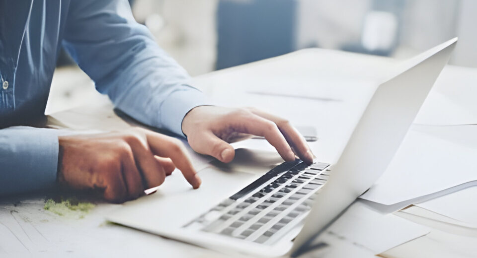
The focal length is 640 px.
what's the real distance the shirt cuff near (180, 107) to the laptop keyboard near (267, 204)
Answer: 35.3cm
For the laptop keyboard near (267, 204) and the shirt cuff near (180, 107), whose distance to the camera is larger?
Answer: The shirt cuff
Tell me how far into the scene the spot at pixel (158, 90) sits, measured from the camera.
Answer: 115.8cm
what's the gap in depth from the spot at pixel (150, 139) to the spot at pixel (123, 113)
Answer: 29.7cm
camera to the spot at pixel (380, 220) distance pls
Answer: 78.7cm
